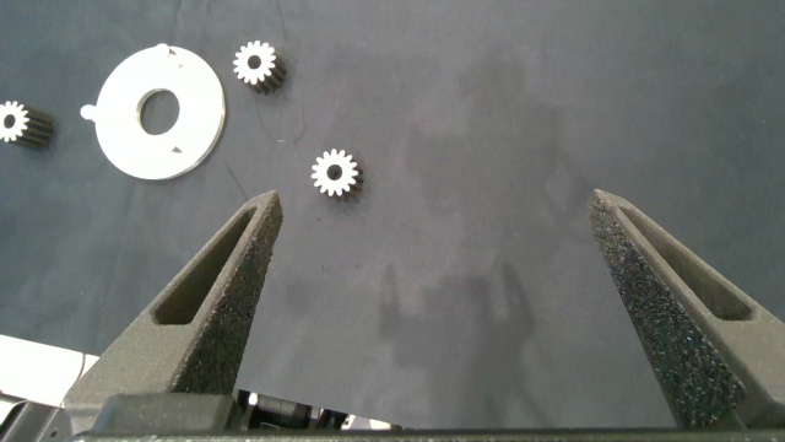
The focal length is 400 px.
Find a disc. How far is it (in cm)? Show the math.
Position in the image: (196, 123)
Edge pixels: (111, 162), (208, 65)
Apparent span = √((208 − 111)² + (162 − 65)²) = 137 px
Actual span ≈ 13.9 cm
Distance from the camera = focal length × actual span / apparent span = 400 × 13.9 / 137 = 40.6 cm
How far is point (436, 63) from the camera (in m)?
0.375
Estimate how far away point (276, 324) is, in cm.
36.8
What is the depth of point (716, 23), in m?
0.347
